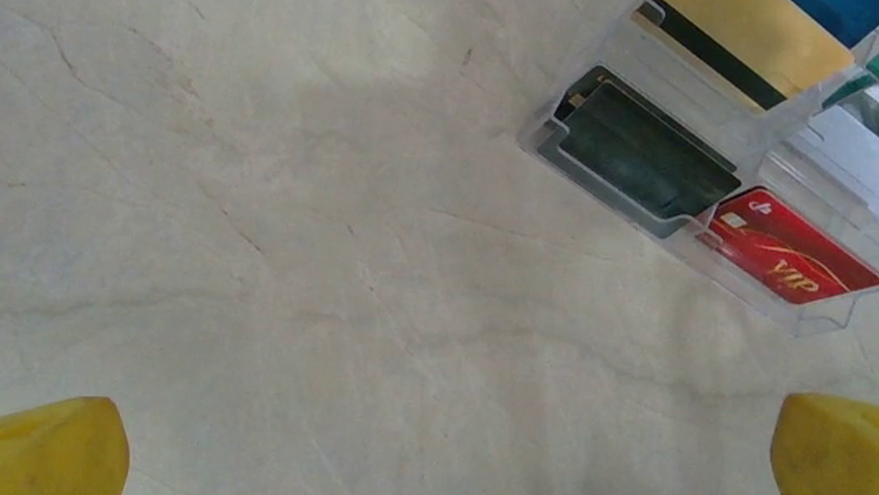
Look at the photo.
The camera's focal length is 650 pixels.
> Looking at the image, does the thin credit card near (759, 234) sit to the right of the end effector? (yes/no)
Yes
> How far forward is the thin credit card near (759, 234), measured from the fingertips along where the gripper points?
21.5 centimetres
